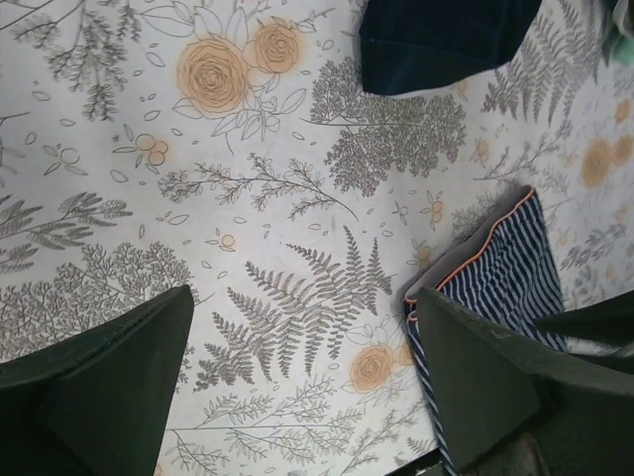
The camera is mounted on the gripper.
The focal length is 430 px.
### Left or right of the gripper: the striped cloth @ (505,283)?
right

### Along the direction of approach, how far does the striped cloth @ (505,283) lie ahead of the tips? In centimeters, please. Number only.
12.7

